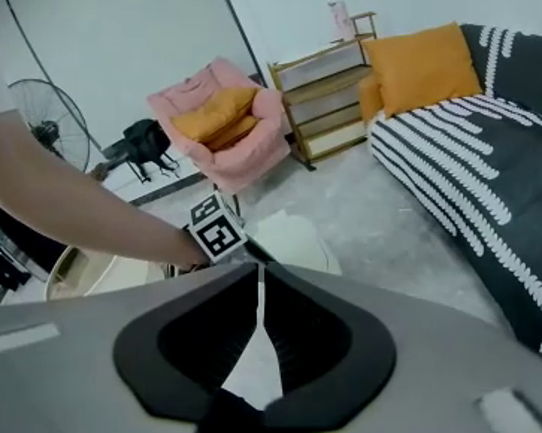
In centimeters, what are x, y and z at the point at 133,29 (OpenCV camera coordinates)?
(-105.0, -132.9, 113.8)

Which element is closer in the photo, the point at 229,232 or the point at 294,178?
the point at 229,232

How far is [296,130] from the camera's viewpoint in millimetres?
1339

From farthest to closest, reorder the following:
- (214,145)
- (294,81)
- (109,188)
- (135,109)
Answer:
(109,188)
(135,109)
(294,81)
(214,145)

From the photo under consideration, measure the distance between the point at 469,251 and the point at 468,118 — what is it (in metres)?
0.50

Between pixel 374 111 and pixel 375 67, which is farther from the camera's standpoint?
pixel 374 111

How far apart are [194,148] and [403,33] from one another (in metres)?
1.59

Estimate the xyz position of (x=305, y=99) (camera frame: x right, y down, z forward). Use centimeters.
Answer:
(20.8, -67.8, 119.4)

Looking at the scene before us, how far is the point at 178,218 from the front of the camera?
170.7 centimetres

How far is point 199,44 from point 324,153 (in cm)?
124.2

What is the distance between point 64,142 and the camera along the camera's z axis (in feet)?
3.83

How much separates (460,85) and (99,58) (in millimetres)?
2408

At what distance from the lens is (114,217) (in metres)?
0.28

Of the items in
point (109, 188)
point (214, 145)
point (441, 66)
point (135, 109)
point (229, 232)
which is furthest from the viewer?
point (109, 188)

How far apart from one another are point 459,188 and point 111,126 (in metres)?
2.39

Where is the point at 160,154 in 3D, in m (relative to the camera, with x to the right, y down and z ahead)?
(-0.912, -0.476, 1.692)

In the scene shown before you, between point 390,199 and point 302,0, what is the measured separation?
4.321 ft

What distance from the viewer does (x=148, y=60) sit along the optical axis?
1.33 metres

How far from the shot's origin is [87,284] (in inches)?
63.18

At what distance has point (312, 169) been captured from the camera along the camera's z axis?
145.7cm

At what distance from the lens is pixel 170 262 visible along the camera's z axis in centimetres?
36.5

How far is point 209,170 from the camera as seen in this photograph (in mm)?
1136

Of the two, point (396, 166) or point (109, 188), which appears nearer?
point (396, 166)
